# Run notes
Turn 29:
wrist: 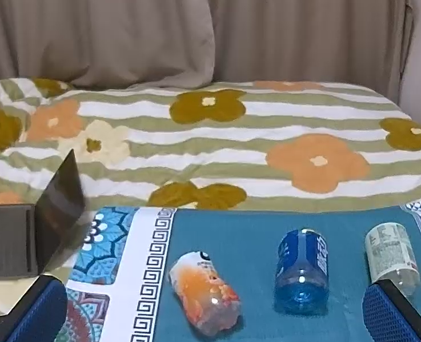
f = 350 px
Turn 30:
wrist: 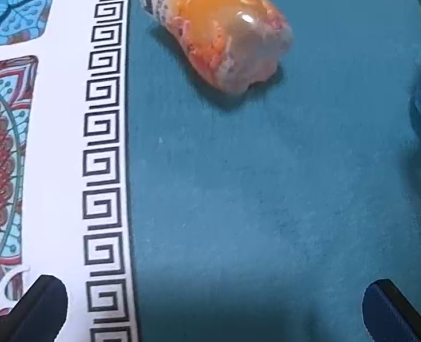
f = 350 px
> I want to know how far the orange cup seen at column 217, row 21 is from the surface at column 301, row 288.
14.8 centimetres.
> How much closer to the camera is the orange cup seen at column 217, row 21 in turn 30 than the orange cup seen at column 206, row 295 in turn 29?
17.9 centimetres.
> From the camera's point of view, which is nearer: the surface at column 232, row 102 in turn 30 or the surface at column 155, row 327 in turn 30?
The surface at column 155, row 327 in turn 30.
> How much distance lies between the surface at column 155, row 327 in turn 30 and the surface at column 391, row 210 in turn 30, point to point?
15.5 centimetres.
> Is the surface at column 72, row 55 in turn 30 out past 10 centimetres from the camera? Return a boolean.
True
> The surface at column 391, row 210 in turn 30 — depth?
19.7 centimetres.
